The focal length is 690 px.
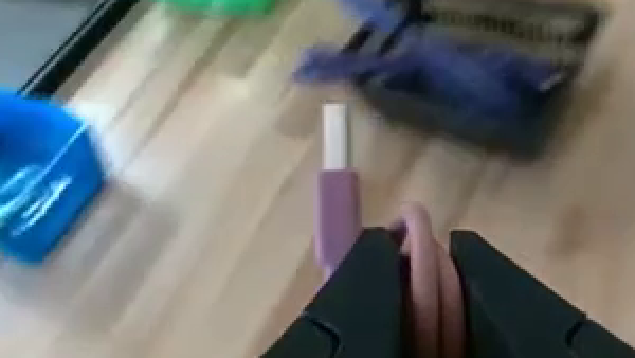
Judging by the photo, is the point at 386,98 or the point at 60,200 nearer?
the point at 386,98

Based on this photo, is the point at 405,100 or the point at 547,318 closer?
the point at 547,318

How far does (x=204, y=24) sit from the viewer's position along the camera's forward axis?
2.089 feet

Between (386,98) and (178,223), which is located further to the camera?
(178,223)

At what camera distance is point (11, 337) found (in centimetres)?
47.0

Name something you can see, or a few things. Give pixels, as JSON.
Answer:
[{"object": "pink USB cable", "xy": [337, 193]}]

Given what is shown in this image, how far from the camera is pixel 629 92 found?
46.1cm

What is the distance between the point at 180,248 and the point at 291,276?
8.8cm

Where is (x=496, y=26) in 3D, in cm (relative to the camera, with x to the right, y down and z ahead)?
(13.0, -11.1, 48.7)

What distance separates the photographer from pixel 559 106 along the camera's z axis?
443 mm

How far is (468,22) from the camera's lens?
1.636 ft

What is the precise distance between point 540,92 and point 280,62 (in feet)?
0.73

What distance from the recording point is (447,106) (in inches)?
17.01

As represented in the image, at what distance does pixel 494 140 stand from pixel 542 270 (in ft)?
0.29

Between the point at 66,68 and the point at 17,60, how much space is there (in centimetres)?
181.9

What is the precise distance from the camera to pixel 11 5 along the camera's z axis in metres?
2.52

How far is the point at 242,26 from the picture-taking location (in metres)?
0.62

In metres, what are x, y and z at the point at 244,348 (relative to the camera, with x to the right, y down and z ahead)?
(-0.043, 0.101, 0.419)
